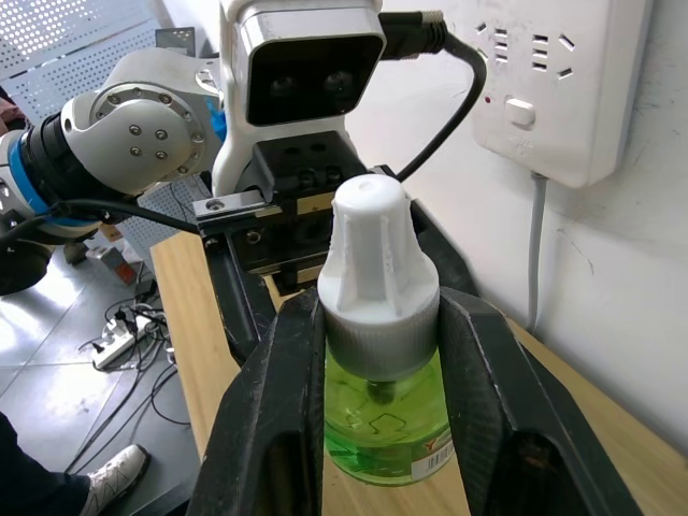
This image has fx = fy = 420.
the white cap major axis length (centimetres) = 4.6
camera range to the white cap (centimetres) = 8.0
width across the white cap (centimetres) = 2.6
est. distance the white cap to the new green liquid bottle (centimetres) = 4.2
